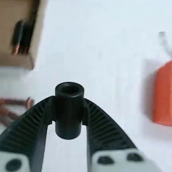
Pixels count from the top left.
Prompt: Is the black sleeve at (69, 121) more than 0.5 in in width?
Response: Yes.

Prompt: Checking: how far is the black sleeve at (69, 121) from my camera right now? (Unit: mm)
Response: ~131 mm.

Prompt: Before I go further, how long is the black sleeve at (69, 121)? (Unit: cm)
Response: ~4.4 cm.

